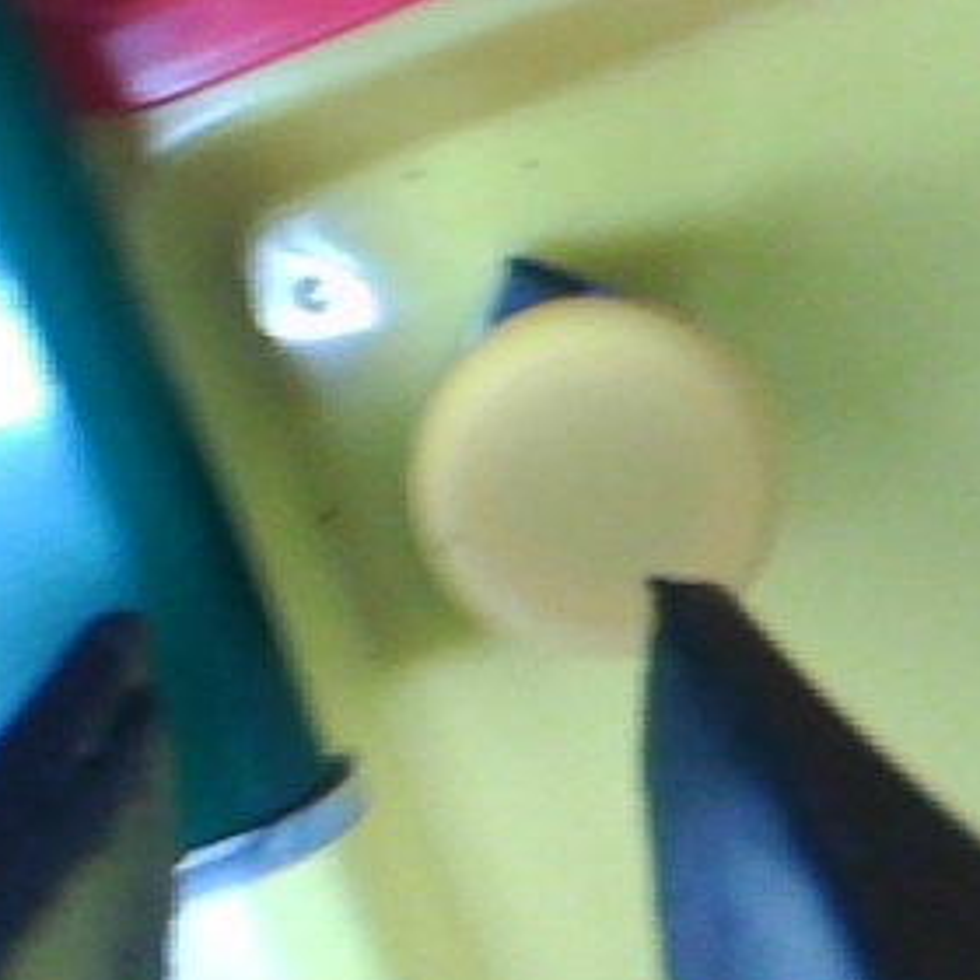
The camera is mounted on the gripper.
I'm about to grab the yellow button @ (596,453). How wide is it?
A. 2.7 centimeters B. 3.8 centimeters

B

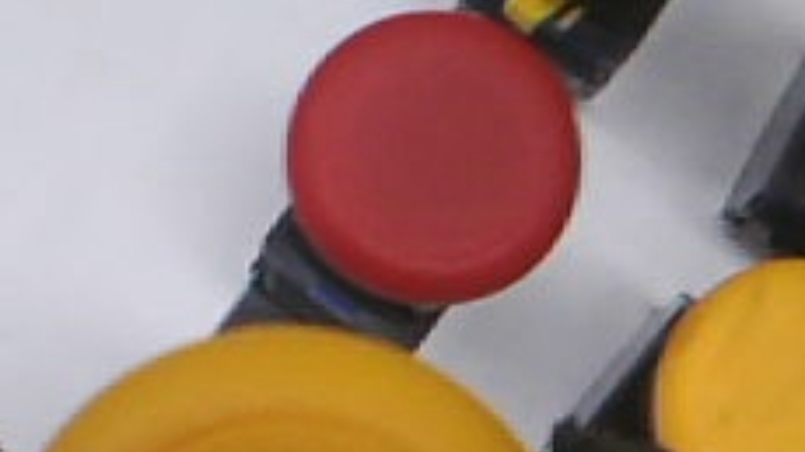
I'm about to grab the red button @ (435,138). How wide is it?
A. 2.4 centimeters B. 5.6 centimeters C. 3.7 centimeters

C

